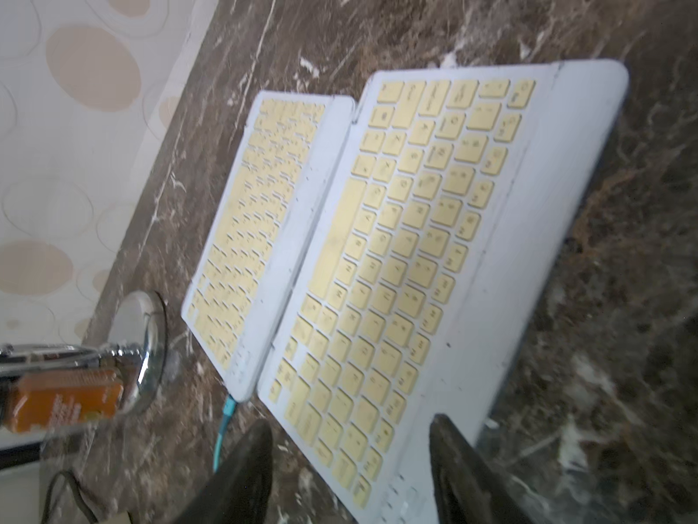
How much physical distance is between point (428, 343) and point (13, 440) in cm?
95.8

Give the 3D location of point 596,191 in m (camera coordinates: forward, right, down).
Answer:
(0.127, 0.108, -0.029)

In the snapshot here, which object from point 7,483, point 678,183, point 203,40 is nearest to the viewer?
point 678,183

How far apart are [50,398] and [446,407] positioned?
388 mm

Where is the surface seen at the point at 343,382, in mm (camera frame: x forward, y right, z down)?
(186, -3, 71)

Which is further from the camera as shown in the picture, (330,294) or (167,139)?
(167,139)

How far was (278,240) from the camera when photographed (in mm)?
247

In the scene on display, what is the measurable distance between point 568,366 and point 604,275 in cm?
3.9

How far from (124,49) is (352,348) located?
21.47 inches

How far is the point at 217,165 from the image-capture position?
35.0 cm

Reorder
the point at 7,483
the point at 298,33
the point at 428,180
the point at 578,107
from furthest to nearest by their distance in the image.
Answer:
the point at 7,483 → the point at 298,33 → the point at 428,180 → the point at 578,107

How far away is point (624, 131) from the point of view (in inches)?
4.87

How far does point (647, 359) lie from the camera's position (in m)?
0.110

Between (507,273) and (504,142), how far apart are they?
6.4cm

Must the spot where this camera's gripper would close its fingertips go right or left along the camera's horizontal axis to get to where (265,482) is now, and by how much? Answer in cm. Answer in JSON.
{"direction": "left", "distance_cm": 2.6}

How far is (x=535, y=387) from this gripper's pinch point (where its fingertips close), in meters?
0.088

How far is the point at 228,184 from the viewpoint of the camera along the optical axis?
0.318m

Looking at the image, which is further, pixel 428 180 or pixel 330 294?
pixel 330 294

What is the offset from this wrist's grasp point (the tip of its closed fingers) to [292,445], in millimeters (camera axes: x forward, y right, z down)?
(114, -42, 72)

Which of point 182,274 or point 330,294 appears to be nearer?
point 330,294

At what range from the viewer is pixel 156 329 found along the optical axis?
1.155 ft

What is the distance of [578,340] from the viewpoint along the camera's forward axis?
122 mm

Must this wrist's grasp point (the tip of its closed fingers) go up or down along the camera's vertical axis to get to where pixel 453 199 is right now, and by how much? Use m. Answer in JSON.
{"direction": "up", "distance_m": 0.082}

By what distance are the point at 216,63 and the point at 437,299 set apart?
433 millimetres

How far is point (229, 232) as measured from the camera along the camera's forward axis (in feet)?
0.978

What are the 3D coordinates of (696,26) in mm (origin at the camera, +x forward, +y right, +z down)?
(115, 139, -88)

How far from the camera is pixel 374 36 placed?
225 mm
